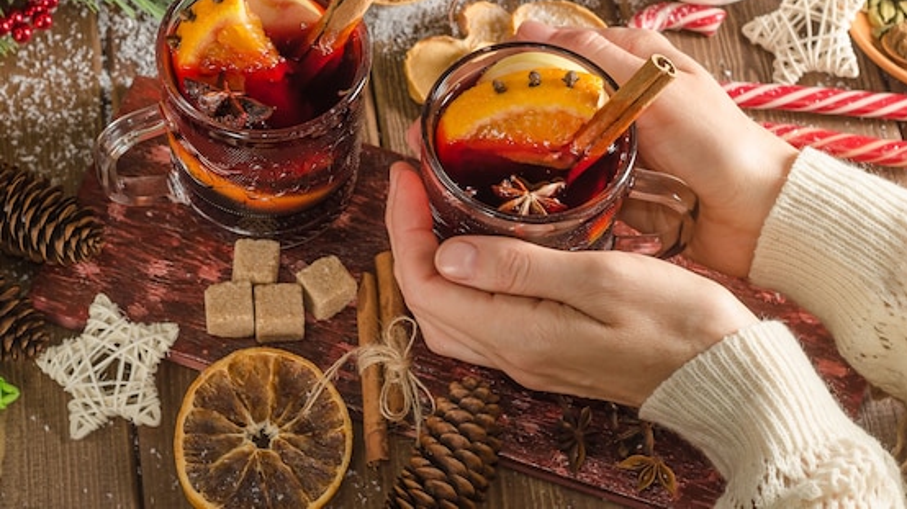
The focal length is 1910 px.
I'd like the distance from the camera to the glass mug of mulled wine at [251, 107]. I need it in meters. 0.715 meters
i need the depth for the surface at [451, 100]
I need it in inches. 28.3 inches
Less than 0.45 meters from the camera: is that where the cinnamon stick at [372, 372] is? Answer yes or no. No
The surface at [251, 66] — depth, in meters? 0.719 meters
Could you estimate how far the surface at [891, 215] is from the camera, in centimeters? 77.0 centimeters
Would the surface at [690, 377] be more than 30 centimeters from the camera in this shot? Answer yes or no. Yes
